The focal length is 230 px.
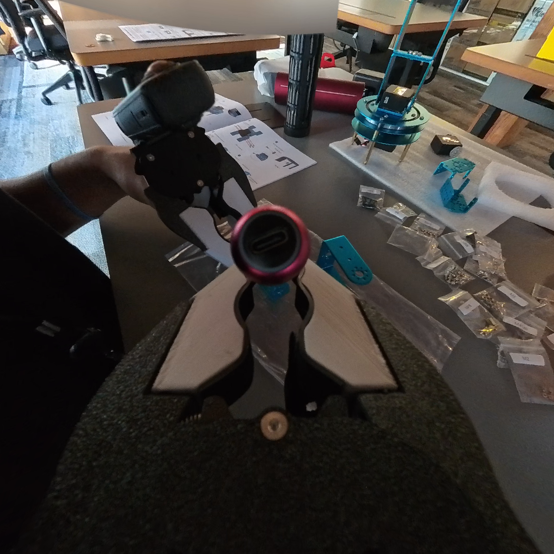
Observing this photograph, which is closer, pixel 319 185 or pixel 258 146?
pixel 319 185

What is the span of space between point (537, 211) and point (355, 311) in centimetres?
45.2

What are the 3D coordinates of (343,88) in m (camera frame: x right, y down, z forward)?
(0.147, -0.419, 0.515)

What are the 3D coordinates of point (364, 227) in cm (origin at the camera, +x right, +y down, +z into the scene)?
(12.9, -7.3, 34.3)

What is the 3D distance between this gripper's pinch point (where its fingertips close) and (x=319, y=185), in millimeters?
292

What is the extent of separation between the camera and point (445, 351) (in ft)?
0.794

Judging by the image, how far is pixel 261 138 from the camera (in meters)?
0.475

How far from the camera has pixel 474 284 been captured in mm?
291

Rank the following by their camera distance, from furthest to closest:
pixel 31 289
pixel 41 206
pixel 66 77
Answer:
pixel 66 77 > pixel 41 206 > pixel 31 289

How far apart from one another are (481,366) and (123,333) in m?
0.366

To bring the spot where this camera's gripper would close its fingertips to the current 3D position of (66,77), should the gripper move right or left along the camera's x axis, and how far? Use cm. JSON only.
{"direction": "left", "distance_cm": 198.4}

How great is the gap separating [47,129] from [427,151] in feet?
9.420

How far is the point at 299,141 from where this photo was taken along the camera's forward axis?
48.1 centimetres

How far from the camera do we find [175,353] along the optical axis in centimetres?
7.2

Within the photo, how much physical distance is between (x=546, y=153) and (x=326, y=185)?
2922 mm

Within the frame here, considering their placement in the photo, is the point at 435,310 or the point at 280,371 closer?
the point at 280,371

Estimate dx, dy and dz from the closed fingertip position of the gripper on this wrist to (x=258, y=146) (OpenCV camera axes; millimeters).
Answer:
(-35, -241, 305)

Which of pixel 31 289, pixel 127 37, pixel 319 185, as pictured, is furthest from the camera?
pixel 127 37

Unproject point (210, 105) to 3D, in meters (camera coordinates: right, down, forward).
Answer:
(-0.043, -0.110, 0.149)

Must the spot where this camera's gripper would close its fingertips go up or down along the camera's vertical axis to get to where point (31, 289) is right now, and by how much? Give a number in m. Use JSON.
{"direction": "down", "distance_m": 0.025}

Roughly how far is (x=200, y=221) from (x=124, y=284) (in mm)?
132

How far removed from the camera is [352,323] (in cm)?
8.3

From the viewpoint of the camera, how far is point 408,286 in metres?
0.285

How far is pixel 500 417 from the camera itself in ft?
0.687

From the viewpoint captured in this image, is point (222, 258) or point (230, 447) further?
point (222, 258)

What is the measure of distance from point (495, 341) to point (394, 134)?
34.2 centimetres

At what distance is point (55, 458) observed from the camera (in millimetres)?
172
